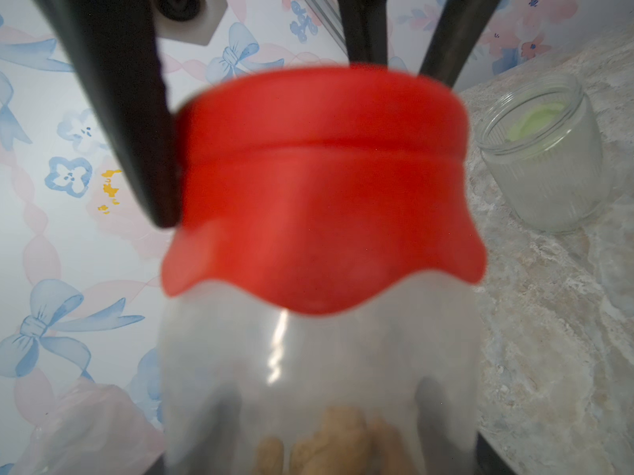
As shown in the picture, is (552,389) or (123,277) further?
(123,277)

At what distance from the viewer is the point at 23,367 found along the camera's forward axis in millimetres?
427

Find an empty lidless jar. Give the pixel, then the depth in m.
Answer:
(547, 156), 0.207 m

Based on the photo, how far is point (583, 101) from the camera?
194mm

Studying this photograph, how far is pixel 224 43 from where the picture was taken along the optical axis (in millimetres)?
549

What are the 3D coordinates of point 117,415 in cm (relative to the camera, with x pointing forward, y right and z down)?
(15.6, -11.4, 9.6)

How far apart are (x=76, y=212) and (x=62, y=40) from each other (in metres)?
0.537

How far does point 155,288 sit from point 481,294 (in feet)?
1.731

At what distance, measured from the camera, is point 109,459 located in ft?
0.440

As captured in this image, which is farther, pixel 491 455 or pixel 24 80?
pixel 24 80

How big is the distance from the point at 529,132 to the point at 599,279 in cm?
13.8

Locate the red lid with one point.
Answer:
(324, 185)

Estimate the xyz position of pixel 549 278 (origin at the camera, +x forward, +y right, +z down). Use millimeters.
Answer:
(254, 232, 39)

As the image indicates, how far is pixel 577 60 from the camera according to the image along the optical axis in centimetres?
36.9

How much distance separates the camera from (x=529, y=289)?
0.262 meters

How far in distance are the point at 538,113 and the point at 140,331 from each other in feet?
2.088

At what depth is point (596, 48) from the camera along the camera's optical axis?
355mm

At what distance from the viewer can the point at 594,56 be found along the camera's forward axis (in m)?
0.351

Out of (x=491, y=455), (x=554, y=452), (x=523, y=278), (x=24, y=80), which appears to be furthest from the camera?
(x=24, y=80)
